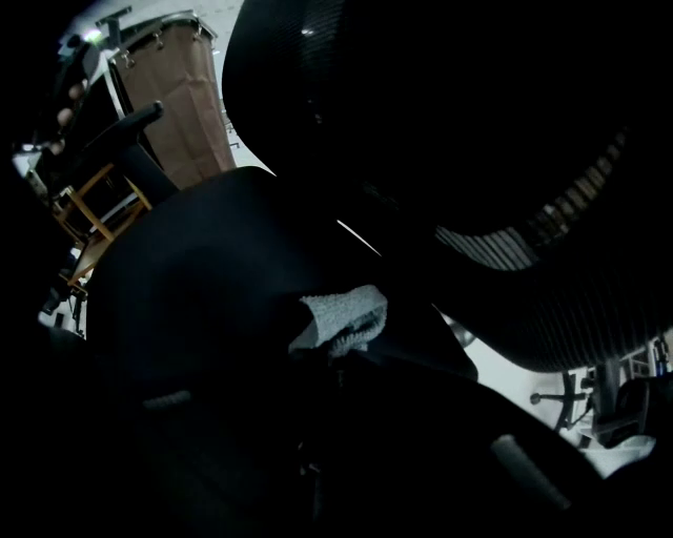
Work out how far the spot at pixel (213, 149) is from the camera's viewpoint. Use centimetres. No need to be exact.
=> About 48 cm from the camera.
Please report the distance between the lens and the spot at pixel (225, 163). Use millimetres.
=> Estimated at 593 mm.
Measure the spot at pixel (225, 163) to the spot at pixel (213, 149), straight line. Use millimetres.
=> Best guess: 116 mm.
